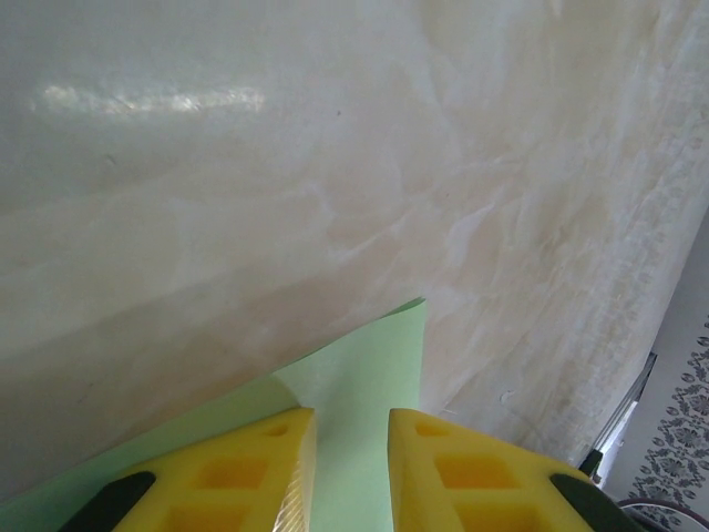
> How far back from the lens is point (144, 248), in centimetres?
5.6 cm
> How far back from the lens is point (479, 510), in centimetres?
5.9 cm
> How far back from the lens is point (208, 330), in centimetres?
6.8 cm
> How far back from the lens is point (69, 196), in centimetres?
4.8 cm
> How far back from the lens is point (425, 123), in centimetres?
8.8 cm
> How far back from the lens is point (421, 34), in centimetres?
7.8 cm
